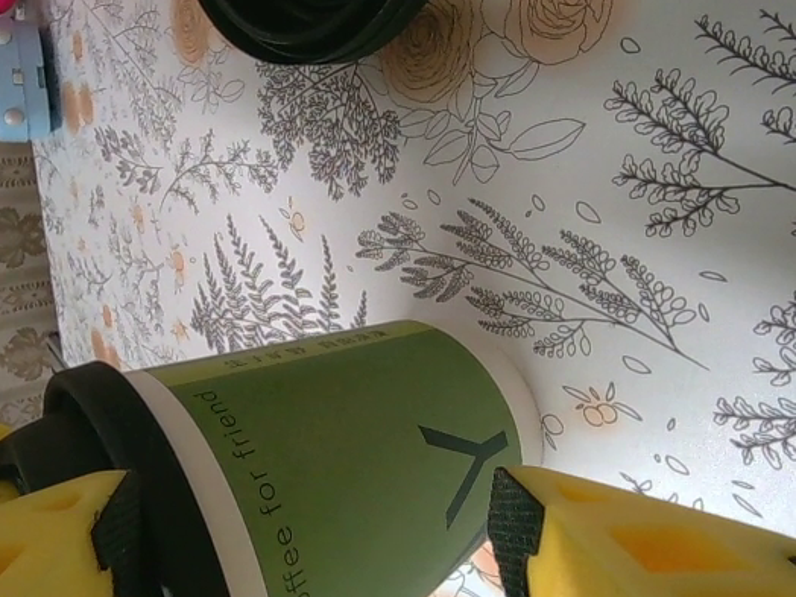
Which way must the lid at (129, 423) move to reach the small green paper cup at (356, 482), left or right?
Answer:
Right
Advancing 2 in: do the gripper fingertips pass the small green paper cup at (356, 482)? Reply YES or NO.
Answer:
YES
